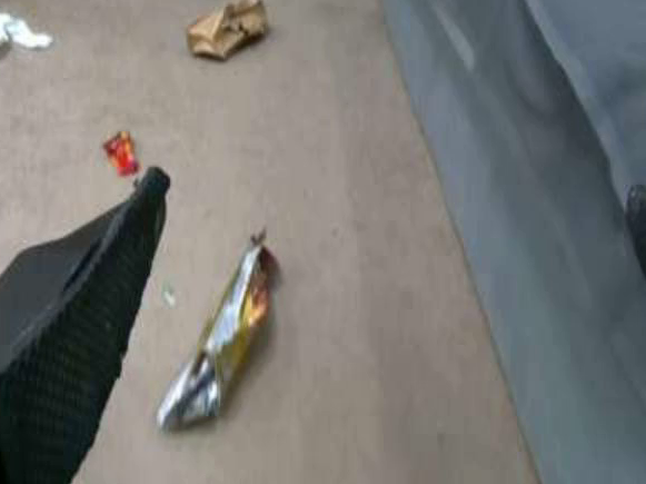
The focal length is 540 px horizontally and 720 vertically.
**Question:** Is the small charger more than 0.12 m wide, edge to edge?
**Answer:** not in the image

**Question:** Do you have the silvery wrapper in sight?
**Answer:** yes

